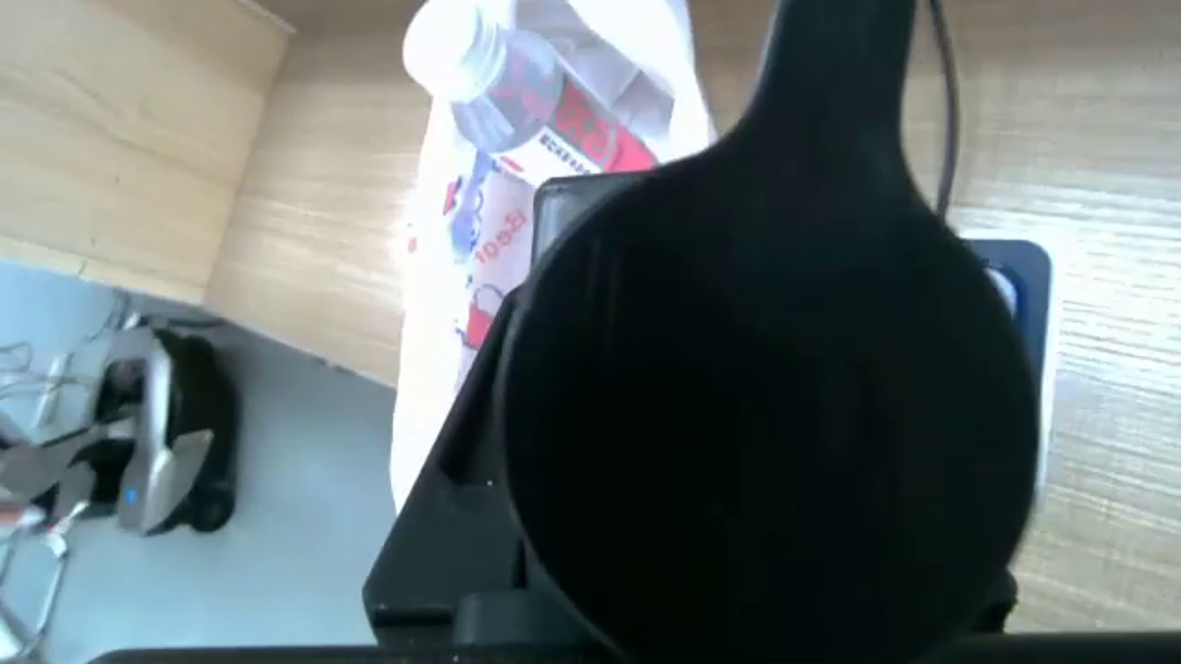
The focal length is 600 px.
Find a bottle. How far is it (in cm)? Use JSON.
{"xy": [530, 118], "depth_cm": 26.1}
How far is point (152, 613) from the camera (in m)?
1.809
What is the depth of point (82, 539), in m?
2.100
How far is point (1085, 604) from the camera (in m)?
0.248
